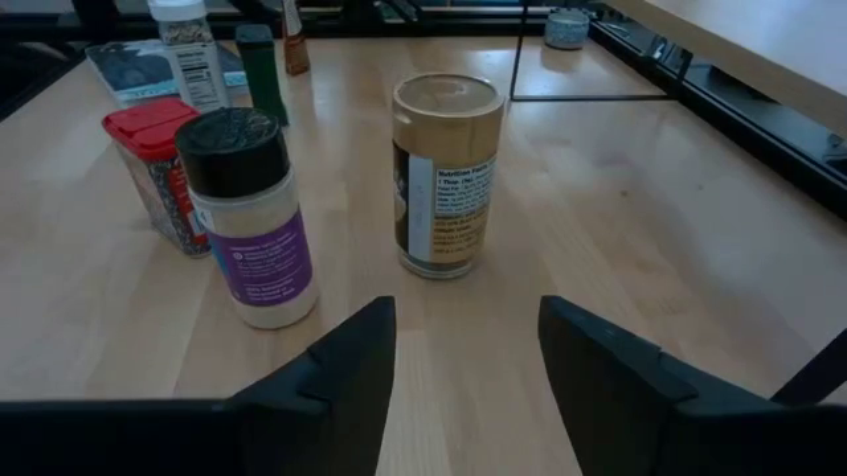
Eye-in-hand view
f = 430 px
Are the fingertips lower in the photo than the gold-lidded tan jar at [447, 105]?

yes

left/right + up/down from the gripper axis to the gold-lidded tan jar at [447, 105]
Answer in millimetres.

0 millimeters to the left; 42 millimeters up

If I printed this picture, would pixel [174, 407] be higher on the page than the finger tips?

no

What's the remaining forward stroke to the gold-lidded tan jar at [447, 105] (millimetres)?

139 millimeters

